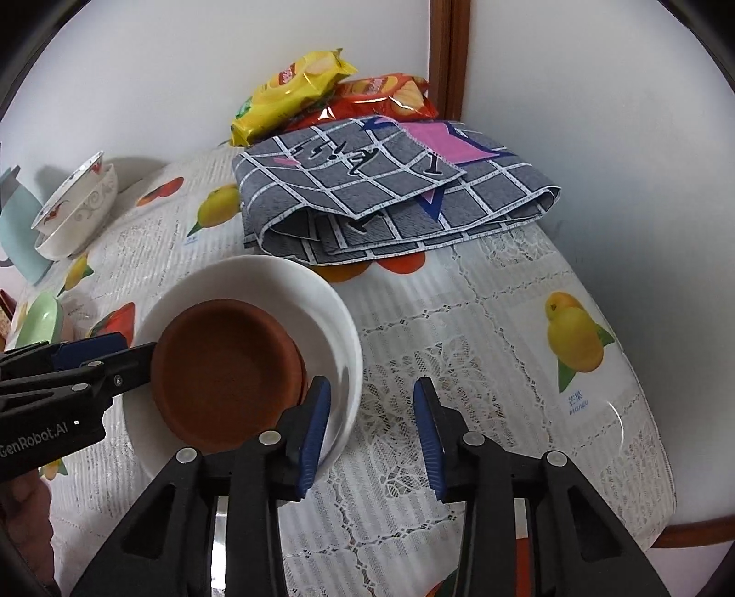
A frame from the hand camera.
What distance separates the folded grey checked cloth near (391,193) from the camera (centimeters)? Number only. 19.7
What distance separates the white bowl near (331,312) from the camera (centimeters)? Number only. 12.1
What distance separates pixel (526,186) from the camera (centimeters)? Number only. 19.0
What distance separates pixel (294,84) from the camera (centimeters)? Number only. 25.0
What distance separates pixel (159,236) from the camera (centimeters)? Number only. 23.6
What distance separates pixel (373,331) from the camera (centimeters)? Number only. 17.4
